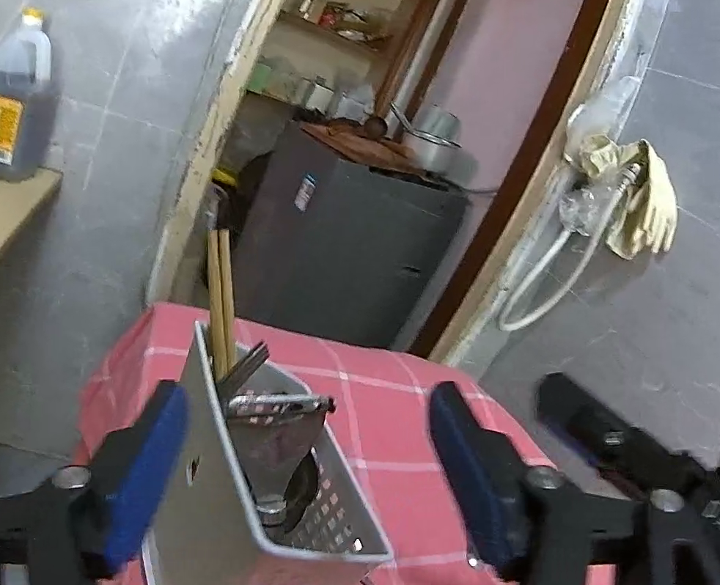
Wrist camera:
The white perforated utensil holder at <257, 531> and the spot at <533, 491>: which is further from the camera?
Answer: the white perforated utensil holder at <257, 531>
How far is the dark cabinet at <352, 237> from where the picture was taken?
Answer: 1.291 meters
I'd like to know how much farther the spot at <301, 276> is than the pink checked tablecloth at <389, 398> from where the camera is.
Answer: 0.811 meters
Along the viewing direction, how far away is the spot at <399, 412>?
Answer: 0.489 meters
is the spot at <281, 155> behind the spot at <449, 58> depth-wise
Answer: nope
distance camera the spot at <492, 256>
Answer: 1.070 meters
I'm checking: the spot at <306, 93> further than 3 meters from the camera?
Answer: nope
Roughly how far is the spot at <306, 93> from the dark cabinet at <352, 237> in the actual scene?
Answer: 0.929 meters
